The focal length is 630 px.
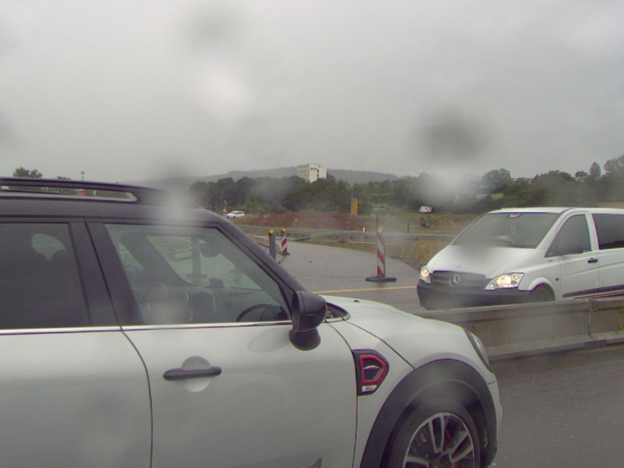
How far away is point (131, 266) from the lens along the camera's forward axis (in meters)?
2.31

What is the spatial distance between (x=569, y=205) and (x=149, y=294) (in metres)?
9.95

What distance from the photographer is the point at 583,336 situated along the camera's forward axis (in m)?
8.58

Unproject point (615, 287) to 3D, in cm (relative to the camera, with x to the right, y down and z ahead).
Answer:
(487, 83, 1119)

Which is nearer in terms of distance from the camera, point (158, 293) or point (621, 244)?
point (158, 293)

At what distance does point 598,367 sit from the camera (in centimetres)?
925

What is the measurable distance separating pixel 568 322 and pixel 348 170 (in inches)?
408

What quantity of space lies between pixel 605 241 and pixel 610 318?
2.29m

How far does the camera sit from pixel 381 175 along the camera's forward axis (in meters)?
18.1

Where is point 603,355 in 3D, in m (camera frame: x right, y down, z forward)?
(3.61, 1.47, 8.61)

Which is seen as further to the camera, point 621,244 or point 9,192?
point 621,244

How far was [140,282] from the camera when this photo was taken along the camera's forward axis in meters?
2.44

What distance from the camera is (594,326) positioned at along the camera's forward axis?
8.85 m

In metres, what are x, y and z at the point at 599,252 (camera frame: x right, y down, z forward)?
(4.52, 0.28, 10.91)

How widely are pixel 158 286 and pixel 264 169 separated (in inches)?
1313

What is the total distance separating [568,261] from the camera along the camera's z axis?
1037cm

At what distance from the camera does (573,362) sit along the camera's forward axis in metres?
8.11

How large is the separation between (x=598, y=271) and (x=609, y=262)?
371 mm

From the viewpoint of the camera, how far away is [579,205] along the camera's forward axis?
10.8 meters

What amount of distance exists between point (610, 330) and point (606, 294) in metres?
0.46
